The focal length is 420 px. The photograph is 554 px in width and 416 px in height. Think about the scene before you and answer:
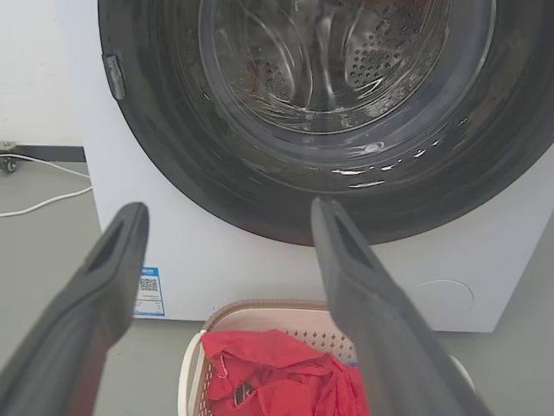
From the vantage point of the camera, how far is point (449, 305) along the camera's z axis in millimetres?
656

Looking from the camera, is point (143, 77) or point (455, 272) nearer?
point (143, 77)

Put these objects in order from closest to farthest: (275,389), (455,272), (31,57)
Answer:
(275,389) → (455,272) → (31,57)

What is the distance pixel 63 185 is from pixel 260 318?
77.2 cm

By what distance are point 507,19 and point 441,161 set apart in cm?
15.6

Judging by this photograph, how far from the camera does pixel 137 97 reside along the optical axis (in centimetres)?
42.6

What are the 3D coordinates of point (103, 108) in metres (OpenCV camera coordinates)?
(-0.203, -0.116, 0.463)

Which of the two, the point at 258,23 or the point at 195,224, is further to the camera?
the point at 195,224

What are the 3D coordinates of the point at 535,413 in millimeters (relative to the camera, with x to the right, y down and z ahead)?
(365, 292, 612)

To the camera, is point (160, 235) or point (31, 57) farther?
point (31, 57)

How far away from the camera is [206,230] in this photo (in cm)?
56.9

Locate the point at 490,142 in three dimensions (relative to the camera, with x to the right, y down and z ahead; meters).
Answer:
(0.230, -0.071, 0.455)

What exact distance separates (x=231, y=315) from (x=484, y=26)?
446 mm

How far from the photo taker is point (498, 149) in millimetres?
456

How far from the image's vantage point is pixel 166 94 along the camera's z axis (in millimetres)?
432

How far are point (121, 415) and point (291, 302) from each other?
289 millimetres

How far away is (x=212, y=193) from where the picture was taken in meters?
0.493

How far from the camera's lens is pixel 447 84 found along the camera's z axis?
0.482 m

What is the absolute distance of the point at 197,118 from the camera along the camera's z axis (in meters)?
0.455

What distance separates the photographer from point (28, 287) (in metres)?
0.765

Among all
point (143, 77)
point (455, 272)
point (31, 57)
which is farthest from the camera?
point (31, 57)

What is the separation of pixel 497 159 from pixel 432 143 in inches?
2.73

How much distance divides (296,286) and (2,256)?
0.639m
